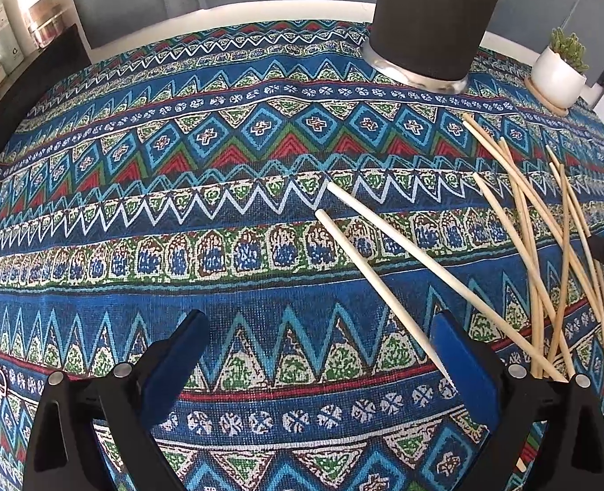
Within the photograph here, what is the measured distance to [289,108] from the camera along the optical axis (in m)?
0.17

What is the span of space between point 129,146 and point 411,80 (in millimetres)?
237

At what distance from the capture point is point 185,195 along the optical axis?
0.15m

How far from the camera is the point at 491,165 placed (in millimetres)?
162

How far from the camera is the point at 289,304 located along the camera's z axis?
0.12m

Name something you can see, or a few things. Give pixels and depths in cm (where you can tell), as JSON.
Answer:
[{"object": "tall black cylindrical holder", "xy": [436, 12]}, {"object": "patterned tablecloth", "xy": [186, 213], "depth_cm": 14.3}]

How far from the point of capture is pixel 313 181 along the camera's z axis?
0.15 meters

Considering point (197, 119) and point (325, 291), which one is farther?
point (197, 119)

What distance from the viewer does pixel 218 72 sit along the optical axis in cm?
20.4

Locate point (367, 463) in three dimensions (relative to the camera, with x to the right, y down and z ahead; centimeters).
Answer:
(2.7, 9.7, 9.2)

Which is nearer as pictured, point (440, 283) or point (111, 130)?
point (440, 283)

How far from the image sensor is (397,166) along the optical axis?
155 millimetres

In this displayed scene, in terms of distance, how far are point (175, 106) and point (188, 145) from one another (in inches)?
2.19

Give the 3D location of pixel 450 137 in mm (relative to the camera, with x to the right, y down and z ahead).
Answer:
(110, -80, 172)

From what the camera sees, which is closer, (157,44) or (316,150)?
(316,150)

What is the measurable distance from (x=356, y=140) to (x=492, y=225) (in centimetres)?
10.3

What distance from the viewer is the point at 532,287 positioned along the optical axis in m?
0.12

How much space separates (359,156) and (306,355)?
0.378 feet
